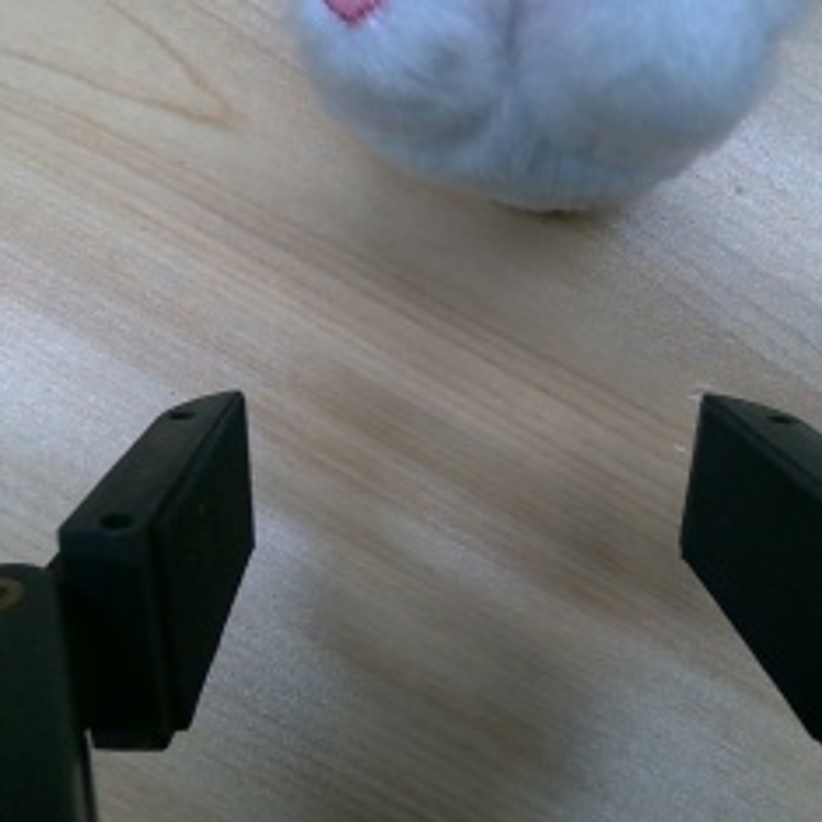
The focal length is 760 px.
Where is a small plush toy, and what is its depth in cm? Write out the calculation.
Position in the image: (547, 103)
Edges: (327, 104), (750, 104)
Span in pixels = 750 - 327 = 423 px
Physical span ≈ 4.3 cm
Distance = focal length · physical span / span in pixels = 760 · 4.3 / 423 = 7.7 cm
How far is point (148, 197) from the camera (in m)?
0.122
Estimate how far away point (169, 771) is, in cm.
12.9
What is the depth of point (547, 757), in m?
0.124
